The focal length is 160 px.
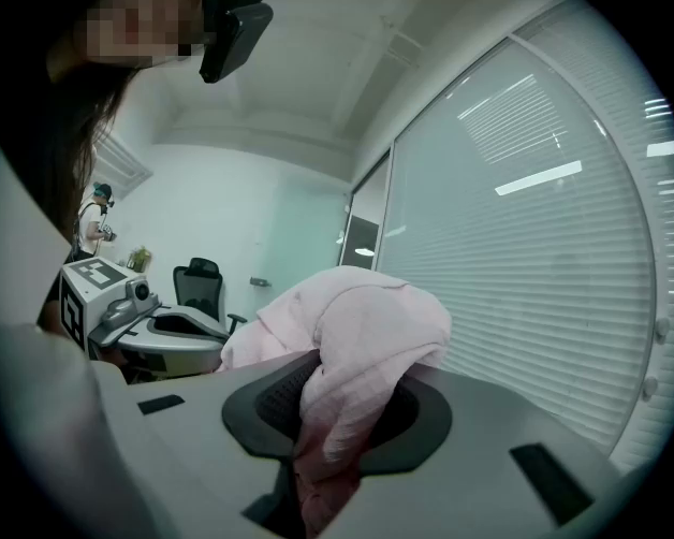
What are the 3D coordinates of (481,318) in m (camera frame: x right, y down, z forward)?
(0.399, 0.134, 0.348)

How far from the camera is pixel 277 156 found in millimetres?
1744

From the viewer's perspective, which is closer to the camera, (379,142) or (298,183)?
(379,142)

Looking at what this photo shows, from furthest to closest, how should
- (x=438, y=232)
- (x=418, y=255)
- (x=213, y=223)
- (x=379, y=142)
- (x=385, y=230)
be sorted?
(x=213, y=223) → (x=379, y=142) → (x=385, y=230) → (x=418, y=255) → (x=438, y=232)

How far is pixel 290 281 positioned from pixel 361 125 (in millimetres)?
2356

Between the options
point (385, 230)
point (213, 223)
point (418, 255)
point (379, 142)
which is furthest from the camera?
point (213, 223)

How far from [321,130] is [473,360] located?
9.304 feet

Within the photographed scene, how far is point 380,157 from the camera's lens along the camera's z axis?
1.26m

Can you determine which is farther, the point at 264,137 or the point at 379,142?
the point at 264,137

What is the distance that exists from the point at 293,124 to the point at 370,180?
148.4 centimetres

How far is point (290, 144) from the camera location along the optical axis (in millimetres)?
1799

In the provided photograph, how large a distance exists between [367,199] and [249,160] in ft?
5.24

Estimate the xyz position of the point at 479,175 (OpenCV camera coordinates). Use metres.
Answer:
(0.493, -0.330, 0.408)

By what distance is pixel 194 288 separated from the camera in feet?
4.01

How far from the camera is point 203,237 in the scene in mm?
1489

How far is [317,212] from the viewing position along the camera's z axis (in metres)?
1.84

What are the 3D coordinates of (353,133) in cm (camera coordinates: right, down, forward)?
(24.3, -203.9, 201.5)

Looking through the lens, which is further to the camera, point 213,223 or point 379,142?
point 213,223

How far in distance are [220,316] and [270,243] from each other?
991 millimetres

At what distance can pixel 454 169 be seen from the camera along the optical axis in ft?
1.70

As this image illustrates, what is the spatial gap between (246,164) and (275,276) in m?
1.39

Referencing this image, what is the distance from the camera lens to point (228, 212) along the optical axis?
61.49 inches

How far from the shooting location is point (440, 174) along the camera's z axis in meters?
0.59
